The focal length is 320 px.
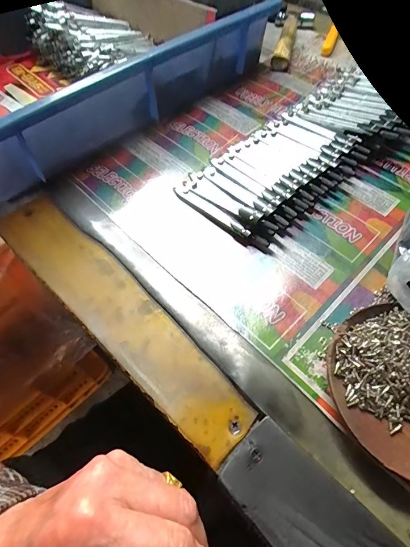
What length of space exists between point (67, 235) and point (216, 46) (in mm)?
279

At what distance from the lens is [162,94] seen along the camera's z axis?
1.187ft

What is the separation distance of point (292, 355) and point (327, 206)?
0.517 ft

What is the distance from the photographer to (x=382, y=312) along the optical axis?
24.1 cm

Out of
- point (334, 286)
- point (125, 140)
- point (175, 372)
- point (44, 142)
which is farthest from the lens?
point (125, 140)

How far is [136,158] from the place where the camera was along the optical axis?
14.07 inches

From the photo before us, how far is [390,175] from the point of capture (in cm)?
33.9

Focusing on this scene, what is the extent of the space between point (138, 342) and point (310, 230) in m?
0.18

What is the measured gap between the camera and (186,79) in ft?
1.24

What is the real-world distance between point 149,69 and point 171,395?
0.31 meters

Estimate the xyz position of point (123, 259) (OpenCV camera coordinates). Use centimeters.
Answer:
(-7.2, -1.2, 28.4)

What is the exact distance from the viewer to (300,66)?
1.487 feet

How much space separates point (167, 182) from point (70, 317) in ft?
1.23

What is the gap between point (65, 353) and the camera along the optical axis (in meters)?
0.64

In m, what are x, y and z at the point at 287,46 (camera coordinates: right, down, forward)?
(0.115, -0.316, 0.451)

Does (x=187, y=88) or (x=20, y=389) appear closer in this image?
(x=187, y=88)

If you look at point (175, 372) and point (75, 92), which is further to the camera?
point (75, 92)

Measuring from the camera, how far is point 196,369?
0.23m

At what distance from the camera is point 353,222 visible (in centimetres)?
30.6

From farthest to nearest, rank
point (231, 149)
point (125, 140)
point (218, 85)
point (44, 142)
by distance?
point (218, 85), point (125, 140), point (231, 149), point (44, 142)

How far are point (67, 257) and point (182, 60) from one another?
24.7cm

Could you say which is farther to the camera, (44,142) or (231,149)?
(231,149)

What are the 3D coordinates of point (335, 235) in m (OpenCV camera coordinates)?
(0.120, -0.035, 0.297)
